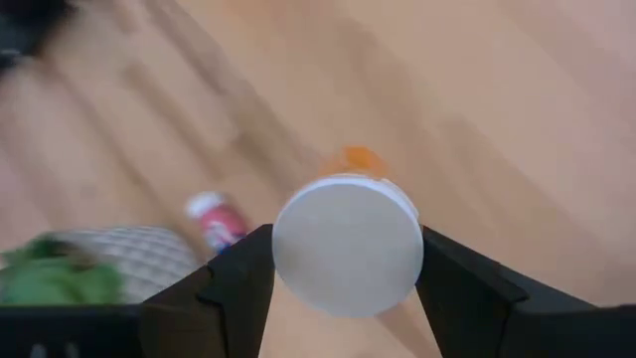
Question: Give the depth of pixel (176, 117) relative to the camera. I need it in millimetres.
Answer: 396

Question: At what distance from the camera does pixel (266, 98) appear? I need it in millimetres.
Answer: 217

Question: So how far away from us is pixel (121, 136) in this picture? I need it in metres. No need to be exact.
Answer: 0.41

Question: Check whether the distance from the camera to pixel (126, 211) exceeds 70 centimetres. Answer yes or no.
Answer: no

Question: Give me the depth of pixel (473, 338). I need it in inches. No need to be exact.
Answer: 3

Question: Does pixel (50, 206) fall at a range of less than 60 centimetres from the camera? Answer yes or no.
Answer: yes

